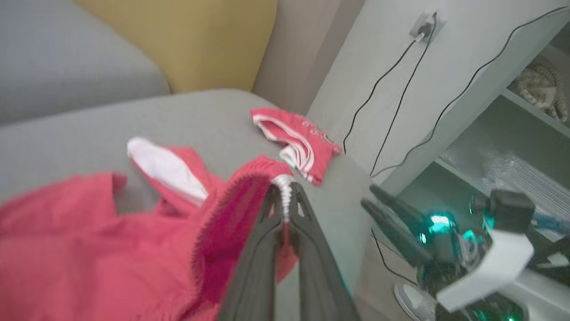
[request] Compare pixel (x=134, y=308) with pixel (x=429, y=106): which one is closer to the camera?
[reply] pixel (x=134, y=308)
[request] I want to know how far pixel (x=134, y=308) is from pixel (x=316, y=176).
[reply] roughly 32.7 cm
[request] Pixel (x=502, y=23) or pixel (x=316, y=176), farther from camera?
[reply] pixel (x=502, y=23)
